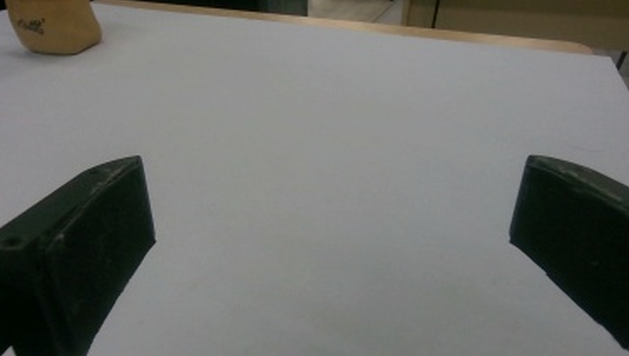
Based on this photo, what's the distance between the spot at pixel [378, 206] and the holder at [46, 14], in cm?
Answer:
around 39.9 cm
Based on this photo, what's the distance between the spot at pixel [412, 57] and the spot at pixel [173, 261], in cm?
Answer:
around 29.9 cm
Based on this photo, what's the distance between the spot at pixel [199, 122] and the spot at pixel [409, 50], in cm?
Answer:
around 23.2 cm
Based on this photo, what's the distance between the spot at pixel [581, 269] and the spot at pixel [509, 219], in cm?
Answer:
around 12.8 cm
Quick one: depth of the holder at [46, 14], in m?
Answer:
around 0.366 m
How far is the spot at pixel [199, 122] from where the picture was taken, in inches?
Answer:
around 11.0 in
